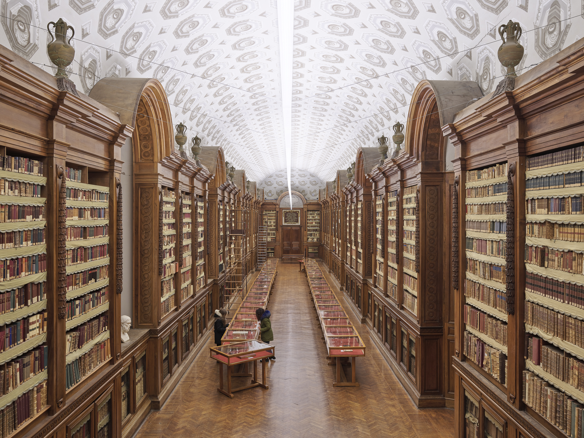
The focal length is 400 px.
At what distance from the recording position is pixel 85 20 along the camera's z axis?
4.90 metres

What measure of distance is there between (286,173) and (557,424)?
2698cm

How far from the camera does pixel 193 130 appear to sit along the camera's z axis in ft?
36.3

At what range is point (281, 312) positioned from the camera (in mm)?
13273

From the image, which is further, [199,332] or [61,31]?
[199,332]

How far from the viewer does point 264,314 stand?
27.0 feet

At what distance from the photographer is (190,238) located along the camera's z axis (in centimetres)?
877

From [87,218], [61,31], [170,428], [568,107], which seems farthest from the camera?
[170,428]

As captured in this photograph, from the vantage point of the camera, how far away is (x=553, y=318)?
125 inches

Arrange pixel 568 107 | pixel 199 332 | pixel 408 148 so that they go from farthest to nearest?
pixel 199 332 > pixel 408 148 > pixel 568 107

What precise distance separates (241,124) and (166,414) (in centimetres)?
1063

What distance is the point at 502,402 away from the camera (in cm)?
386

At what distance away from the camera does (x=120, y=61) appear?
616 cm

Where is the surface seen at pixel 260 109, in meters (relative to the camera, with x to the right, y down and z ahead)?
(-1.10, -3.77, 13.58)

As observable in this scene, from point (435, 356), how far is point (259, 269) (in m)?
18.3

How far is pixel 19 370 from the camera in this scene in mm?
3230

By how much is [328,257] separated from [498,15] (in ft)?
61.9

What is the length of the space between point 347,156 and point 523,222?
15674 mm

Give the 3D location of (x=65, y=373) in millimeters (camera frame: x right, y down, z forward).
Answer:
(-2216, 1518, 3873)

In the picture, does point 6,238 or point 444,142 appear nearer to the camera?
point 6,238

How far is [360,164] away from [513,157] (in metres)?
8.55

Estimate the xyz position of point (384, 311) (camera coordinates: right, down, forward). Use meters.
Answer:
(2.09, 2.09, 8.93)

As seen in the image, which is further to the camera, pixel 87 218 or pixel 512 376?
pixel 87 218
